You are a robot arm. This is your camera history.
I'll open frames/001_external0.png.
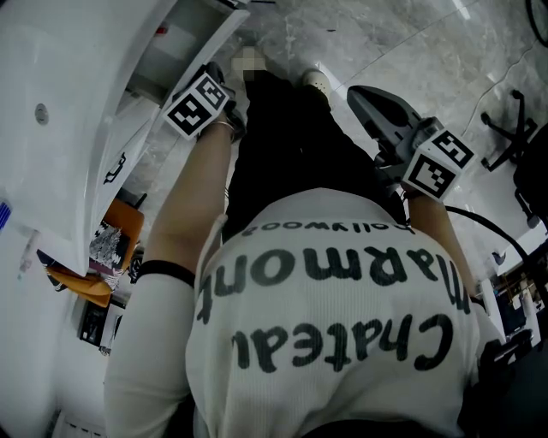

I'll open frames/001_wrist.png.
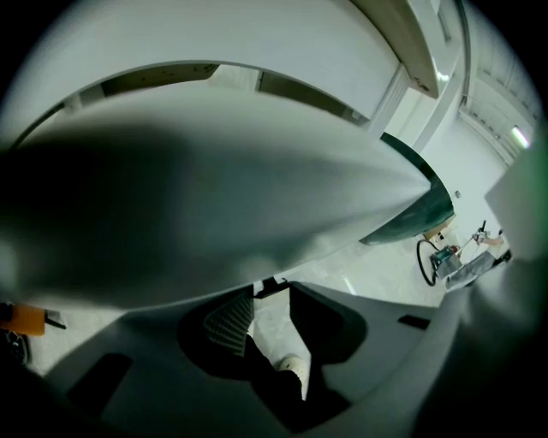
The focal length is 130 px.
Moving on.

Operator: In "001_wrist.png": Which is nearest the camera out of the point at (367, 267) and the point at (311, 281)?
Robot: point at (311, 281)
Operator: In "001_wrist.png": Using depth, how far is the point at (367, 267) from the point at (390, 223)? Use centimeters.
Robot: 35.3
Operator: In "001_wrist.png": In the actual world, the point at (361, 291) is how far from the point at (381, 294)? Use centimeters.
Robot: 21.0
